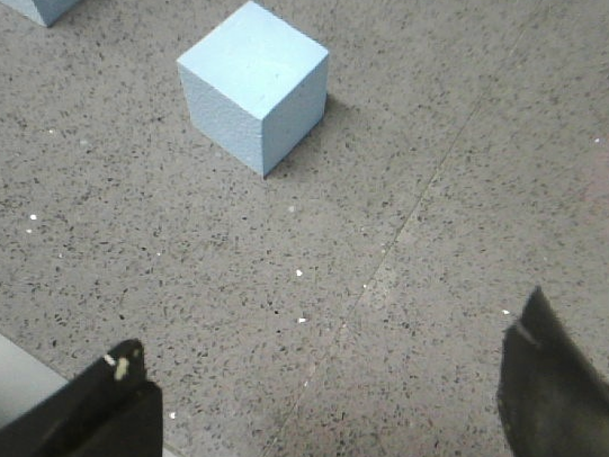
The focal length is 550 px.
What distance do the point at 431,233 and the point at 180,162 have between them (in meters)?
0.157

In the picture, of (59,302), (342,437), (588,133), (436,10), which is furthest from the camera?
(436,10)

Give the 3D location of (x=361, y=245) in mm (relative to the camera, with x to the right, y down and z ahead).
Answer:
(33, 10, 321)

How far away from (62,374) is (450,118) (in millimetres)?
273

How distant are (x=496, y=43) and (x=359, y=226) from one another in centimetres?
17.9

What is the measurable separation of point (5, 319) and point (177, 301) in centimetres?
8.8

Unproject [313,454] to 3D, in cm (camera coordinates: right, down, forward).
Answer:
(0.4, 11.0, 27.3)

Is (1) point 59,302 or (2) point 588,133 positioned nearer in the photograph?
(1) point 59,302

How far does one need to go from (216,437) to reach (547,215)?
8.96 inches

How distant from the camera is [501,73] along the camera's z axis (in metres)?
0.380

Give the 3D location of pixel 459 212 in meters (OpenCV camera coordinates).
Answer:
(0.094, -0.010, 0.333)

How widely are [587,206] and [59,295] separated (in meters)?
0.310

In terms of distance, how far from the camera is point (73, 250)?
0.312m

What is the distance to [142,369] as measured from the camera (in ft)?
0.354

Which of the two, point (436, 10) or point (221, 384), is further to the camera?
point (436, 10)

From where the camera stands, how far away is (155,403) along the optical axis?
0.376ft

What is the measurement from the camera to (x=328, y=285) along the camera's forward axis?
0.310 metres

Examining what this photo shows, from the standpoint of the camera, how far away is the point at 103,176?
33.3cm

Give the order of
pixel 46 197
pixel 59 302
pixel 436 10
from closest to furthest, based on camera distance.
pixel 59 302 < pixel 46 197 < pixel 436 10

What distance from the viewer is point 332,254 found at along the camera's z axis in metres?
0.318

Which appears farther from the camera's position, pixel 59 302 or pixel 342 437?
pixel 59 302

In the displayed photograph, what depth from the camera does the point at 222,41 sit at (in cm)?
30.2

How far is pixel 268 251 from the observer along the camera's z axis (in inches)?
12.46
